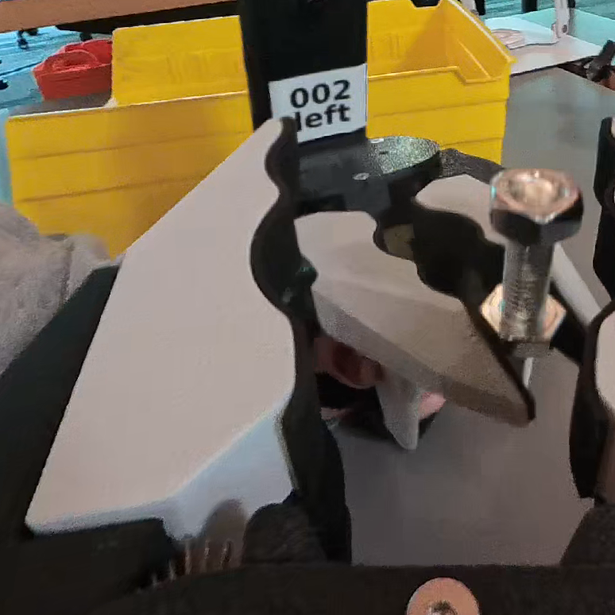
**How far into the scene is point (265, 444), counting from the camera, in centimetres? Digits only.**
7.6

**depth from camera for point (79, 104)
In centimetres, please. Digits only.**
73.5

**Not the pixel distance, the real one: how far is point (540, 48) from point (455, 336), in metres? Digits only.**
0.647

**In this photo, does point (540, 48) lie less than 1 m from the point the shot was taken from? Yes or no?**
Yes.

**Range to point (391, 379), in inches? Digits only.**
7.0

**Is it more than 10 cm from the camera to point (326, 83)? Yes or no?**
Yes.

